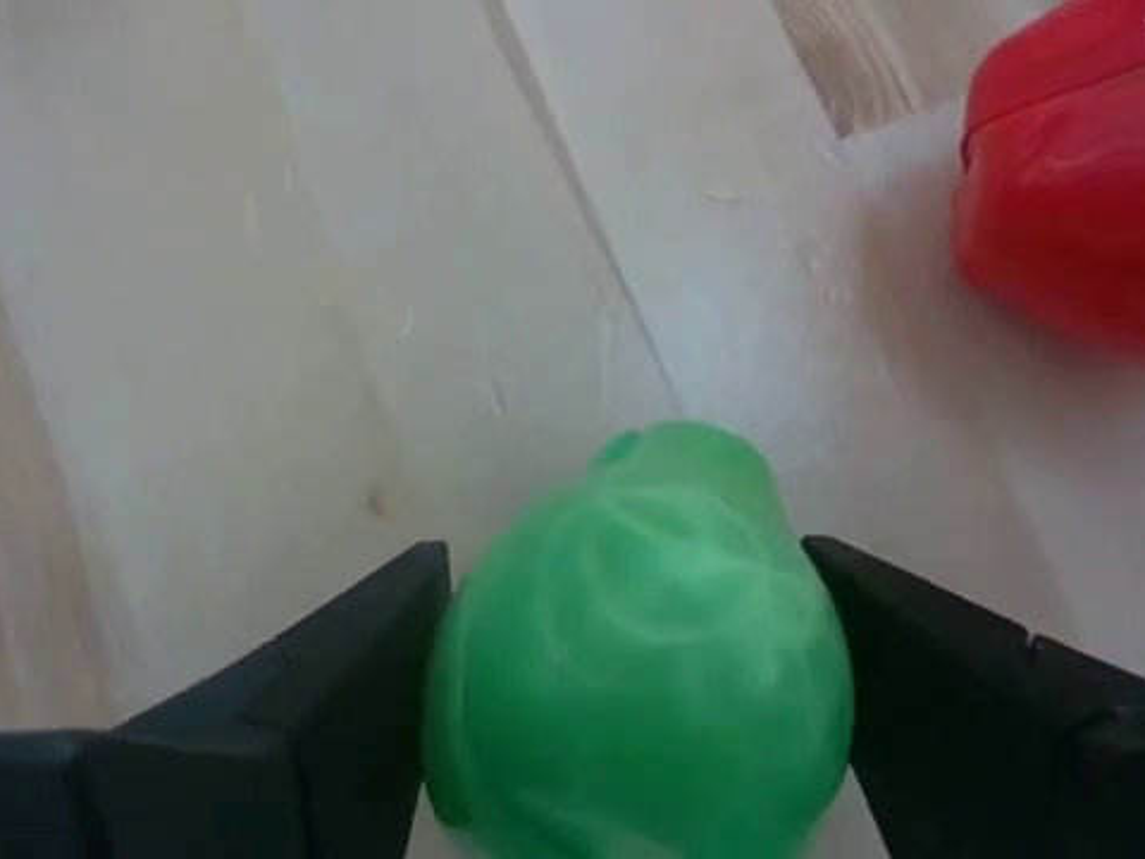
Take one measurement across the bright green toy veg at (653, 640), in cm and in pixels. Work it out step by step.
True span ≈ 4.3 cm
Opposite edges: (440, 640), (843, 640)
Apparent span = 843 - 440 = 403 px
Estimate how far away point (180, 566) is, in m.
0.119
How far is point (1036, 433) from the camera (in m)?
0.123
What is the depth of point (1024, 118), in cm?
9.9
